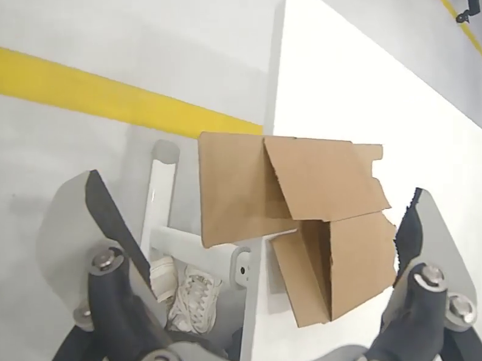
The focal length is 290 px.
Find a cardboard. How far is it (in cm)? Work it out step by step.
Position in the image: (261, 186)
Edges: (293, 312), (297, 138)
Span in the image = √((297 - 293)² + (312 - 138)²) = 174 px
Physical span ≈ 13.8 cm
Depth = focal length × physical span / span in the image = 290 × 13.8 / 174 = 23.0 cm
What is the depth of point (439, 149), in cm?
46.1
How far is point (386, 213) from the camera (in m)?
0.345
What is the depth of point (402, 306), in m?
0.080
